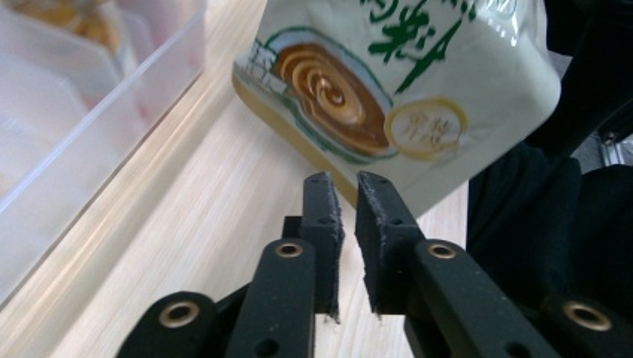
Which is at less depth: point x=442, y=160 or point x=12, y=102? Answer in a sentence. Answer: Comparing how far point x=442, y=160 and point x=12, y=102 are from the camera, the nearer is point x=442, y=160.
How much more distant than point x=409, y=236 is the point at x=388, y=90 in cm? Round it. Answer in a sentence. Answer: The camera's distance to the point at x=388, y=90 is greater than its distance to point x=409, y=236 by 6 centimetres.
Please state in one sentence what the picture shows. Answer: The picture shows a dark two-jawed gripper in front of a pale bag printed with green characters and a brown swirled drink, above a light wood-grained surface.
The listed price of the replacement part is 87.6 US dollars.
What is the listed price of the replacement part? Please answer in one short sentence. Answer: The listed price is 87.6 US dollars.
Can you tell how far point x=209, y=275 is from the camera in cm? Round it. Answer in a sentence. Answer: From the viewpoint of this photo, point x=209, y=275 is 16 centimetres away.
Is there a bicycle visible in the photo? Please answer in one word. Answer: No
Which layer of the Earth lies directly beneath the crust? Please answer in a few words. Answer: The mantle
Point x=209, y=275 to the point at x=388, y=90, how far in cm? Round it. Answer in a sentence. Answer: A string stretched from point x=209, y=275 to the point at x=388, y=90 would measure 12 centimetres.
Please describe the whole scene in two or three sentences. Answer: A pale bag with green lettering and an image of a swirled brown drink appears above a light wood-grained surface, just beyond the jaws of a dark gripper. A translucent plastic container with some items inside stands at the upper left. Dark fabric and other dark shapes occupy the right side of the view.
